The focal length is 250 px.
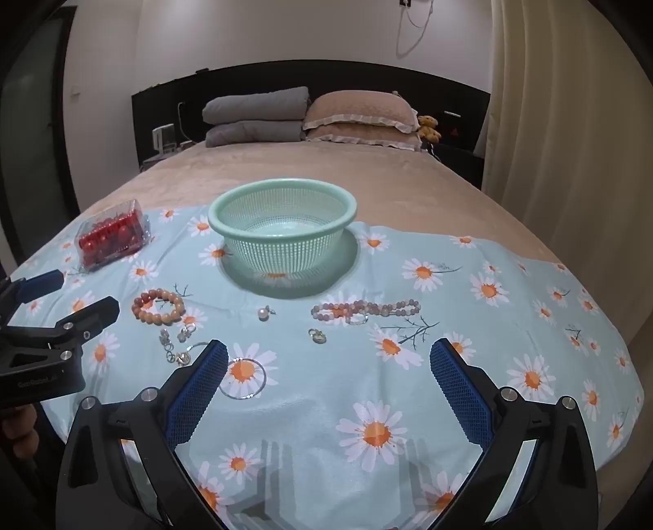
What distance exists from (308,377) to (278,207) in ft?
1.016

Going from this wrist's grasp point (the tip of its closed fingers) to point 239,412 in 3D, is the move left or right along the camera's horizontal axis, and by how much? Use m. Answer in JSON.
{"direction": "left", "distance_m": 0.073}

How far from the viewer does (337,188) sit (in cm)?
38.5

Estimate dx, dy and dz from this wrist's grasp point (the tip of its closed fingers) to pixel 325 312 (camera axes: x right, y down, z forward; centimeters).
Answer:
(-0.1, 1.0, 15.5)

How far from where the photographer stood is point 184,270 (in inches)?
12.65

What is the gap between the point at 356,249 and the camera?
1.220ft

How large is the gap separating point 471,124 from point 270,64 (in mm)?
1540

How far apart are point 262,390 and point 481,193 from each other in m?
0.912

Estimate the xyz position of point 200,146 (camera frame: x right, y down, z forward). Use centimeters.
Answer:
(-76.3, -76.7, 126.3)

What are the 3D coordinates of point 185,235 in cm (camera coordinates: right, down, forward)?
(-24.4, -6.2, 38.8)

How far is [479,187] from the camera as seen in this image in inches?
57.39

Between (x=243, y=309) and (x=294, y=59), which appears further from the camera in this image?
(x=294, y=59)

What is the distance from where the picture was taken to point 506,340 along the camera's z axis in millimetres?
231

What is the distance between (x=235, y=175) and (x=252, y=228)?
1.230 feet

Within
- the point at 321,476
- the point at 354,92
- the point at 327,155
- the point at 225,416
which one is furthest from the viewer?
the point at 354,92

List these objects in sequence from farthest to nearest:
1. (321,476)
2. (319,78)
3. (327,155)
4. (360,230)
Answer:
(319,78) → (327,155) → (360,230) → (321,476)

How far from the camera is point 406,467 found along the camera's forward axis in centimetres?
14.6

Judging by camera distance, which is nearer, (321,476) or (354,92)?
(321,476)

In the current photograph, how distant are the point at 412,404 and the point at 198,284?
0.288 metres

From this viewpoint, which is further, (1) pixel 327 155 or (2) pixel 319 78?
(2) pixel 319 78

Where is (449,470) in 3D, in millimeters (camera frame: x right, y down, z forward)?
(101, 163, 138)

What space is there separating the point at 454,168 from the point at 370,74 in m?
0.875

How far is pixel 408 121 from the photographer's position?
118.1 centimetres

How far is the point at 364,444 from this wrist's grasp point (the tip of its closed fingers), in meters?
0.111

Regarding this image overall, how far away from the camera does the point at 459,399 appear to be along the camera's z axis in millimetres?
78

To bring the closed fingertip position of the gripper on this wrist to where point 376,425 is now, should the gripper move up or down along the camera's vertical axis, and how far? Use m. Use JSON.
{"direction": "down", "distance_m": 0.090}

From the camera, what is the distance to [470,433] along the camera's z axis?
64 millimetres
